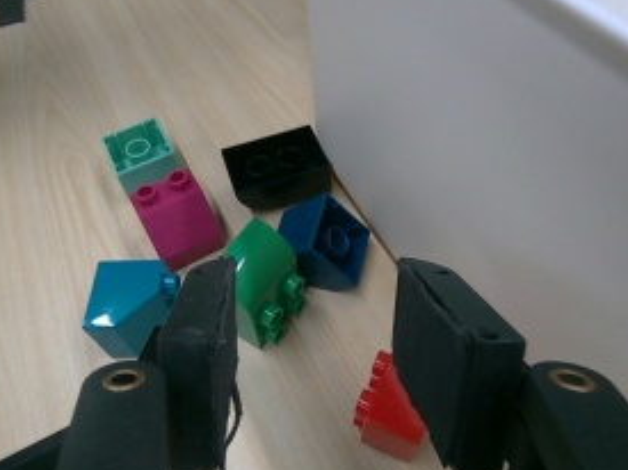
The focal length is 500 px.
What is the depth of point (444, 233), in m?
0.168
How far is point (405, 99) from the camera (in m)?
0.153
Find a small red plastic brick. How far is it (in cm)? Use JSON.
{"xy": [183, 231], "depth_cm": 23.1}
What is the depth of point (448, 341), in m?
0.076
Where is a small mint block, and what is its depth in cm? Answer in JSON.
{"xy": [140, 149], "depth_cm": 26.6}
